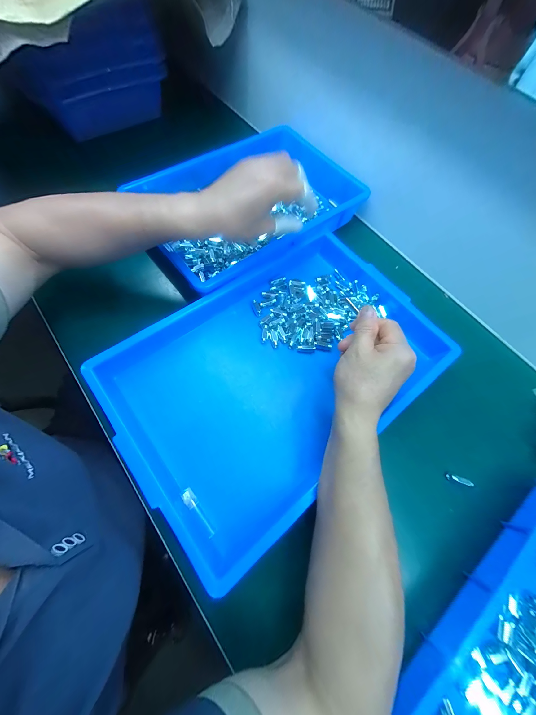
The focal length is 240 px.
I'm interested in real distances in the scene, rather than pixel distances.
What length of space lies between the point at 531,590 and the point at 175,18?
99.5cm

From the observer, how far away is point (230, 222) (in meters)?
0.279

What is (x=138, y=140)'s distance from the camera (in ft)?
1.872

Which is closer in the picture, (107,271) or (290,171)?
(290,171)

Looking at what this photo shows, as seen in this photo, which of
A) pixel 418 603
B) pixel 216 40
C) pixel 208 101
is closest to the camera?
pixel 418 603

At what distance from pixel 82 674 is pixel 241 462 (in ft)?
0.606

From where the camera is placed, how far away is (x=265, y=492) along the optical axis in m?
0.275

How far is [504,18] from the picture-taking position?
0.861ft

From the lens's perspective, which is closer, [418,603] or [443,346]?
[418,603]

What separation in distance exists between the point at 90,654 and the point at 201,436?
0.184m

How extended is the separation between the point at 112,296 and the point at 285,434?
1.127 ft

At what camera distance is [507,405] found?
14.50 inches

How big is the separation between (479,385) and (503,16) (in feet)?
1.447

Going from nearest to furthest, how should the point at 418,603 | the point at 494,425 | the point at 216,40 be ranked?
the point at 418,603, the point at 494,425, the point at 216,40

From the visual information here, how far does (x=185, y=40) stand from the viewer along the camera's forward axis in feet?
1.513

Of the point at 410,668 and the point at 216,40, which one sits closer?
the point at 410,668

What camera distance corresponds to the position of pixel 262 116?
1.971ft

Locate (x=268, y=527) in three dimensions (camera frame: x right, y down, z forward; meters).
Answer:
(0.001, 0.175, 0.250)

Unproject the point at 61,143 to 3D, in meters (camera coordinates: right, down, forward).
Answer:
(-0.446, -0.462, 0.522)

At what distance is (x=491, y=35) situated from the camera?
0.274 meters

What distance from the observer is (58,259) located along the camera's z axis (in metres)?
0.297

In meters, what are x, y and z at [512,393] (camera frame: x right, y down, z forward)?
(0.385, 0.056, 0.380)

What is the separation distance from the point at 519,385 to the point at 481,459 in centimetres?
15.5
